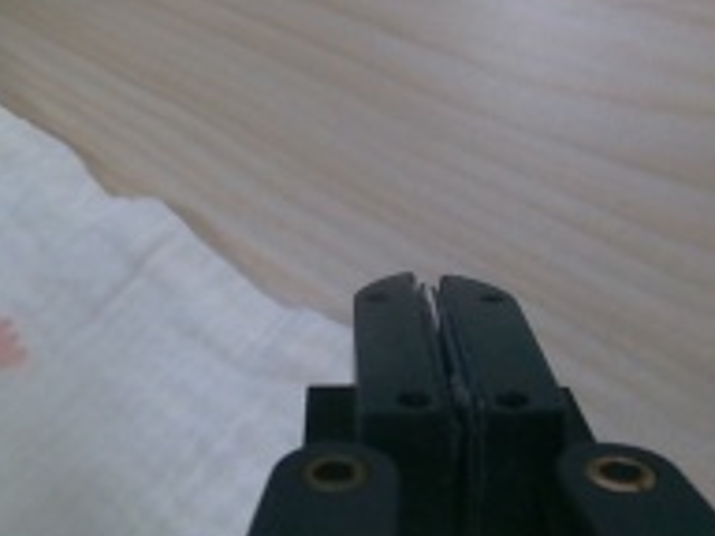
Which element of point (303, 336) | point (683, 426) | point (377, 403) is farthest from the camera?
point (303, 336)

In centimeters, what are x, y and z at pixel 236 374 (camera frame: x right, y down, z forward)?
(-2.5, 2.2, 16.8)

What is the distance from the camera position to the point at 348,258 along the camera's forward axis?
0.594 feet

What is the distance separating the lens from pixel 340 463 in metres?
0.070

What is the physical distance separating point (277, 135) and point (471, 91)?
0.051 metres

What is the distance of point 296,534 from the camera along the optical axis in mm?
60

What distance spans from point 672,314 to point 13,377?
141 millimetres

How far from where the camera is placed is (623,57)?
0.654 feet

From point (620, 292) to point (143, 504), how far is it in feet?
0.332

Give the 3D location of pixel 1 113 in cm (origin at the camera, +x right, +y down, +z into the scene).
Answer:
(-10.9, -4.7, 24.9)

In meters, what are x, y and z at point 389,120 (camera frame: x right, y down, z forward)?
(0.008, -0.037, 0.206)

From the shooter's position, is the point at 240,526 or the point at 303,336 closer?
the point at 240,526

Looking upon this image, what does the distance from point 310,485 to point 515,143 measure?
0.139 m

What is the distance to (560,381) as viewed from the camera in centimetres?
15.0

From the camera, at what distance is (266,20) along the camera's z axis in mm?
247

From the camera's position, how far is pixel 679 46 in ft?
0.646

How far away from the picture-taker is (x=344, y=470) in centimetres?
7.0

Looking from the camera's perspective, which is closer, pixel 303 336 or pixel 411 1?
pixel 303 336

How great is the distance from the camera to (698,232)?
0.534 feet

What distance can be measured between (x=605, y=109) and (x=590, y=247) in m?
0.041

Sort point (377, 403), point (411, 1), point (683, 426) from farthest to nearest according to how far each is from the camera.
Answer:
1. point (411, 1)
2. point (683, 426)
3. point (377, 403)

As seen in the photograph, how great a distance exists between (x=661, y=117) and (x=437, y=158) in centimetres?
5.1

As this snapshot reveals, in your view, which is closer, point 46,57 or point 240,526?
point 240,526
